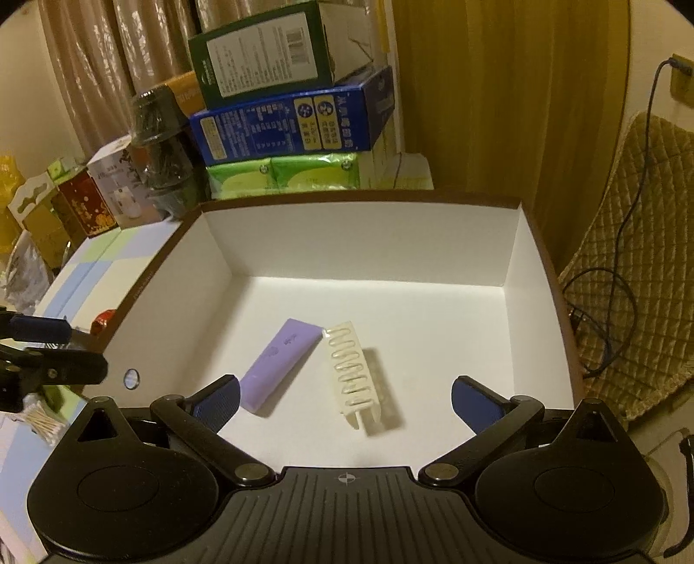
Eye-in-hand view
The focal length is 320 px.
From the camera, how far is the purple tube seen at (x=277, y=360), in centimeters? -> The depth is 29.3 cm.
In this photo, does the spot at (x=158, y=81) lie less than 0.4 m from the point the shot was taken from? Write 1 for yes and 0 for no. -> 0
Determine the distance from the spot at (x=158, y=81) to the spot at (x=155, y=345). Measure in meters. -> roughly 1.551 m
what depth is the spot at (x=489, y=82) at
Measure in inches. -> 17.9 in.
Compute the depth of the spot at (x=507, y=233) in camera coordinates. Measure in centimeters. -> Maybe 27.9 cm.
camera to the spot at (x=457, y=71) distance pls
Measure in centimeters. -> About 45.2 cm from the camera.
